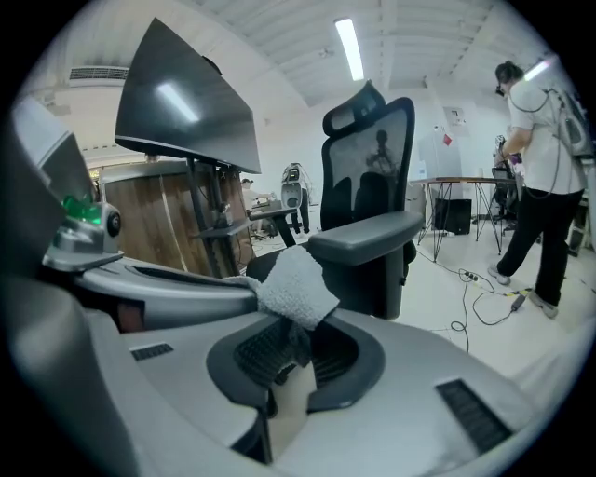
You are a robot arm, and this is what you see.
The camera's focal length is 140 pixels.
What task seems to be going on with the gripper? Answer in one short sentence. The gripper seems to be holding or moving a light grey cloth, perhaps to wipe the chair.
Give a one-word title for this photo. Workspace
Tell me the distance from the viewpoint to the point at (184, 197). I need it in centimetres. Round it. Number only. 75
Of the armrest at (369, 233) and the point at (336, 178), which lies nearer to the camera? armrest at (369, 233)
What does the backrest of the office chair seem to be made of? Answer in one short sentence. It seems to be made of dark mesh in a black plastic frame.
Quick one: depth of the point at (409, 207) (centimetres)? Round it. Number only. 193
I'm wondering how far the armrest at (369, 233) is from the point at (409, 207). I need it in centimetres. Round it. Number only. 253
